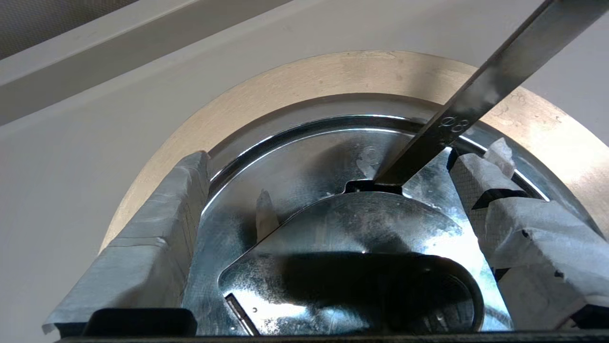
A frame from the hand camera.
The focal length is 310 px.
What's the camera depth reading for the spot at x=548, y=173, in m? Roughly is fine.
Roughly 0.14 m from the viewpoint.
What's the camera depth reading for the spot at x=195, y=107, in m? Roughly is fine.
Roughly 0.17 m from the viewpoint.
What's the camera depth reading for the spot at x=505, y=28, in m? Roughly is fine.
Roughly 0.16 m from the viewpoint.
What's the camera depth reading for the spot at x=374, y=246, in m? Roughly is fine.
Roughly 0.14 m from the viewpoint.
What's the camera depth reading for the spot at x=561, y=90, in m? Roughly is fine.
Roughly 0.16 m from the viewpoint.
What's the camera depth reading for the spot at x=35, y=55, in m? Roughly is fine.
Roughly 0.15 m from the viewpoint.
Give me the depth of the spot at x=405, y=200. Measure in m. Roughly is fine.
I'd estimate 0.15 m.
